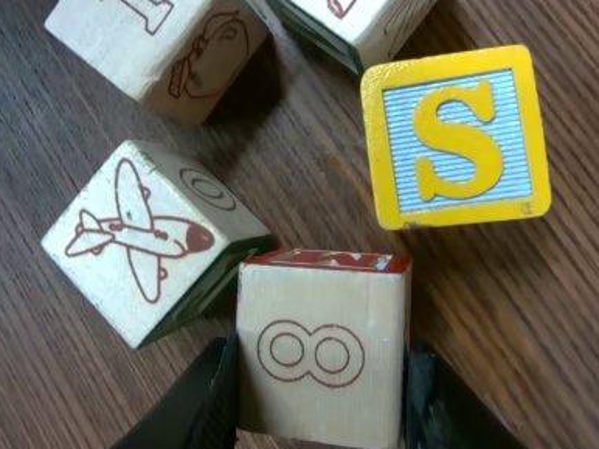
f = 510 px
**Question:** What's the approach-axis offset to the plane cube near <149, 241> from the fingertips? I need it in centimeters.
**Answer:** roughly 1.2 centimeters

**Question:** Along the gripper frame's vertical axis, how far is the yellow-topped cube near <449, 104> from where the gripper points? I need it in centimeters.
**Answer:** 4.6 centimeters up

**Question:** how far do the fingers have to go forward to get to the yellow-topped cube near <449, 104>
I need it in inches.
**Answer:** roughly 0.6 inches

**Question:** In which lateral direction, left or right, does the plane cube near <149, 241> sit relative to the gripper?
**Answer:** left

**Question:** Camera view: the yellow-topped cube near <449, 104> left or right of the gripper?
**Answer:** right

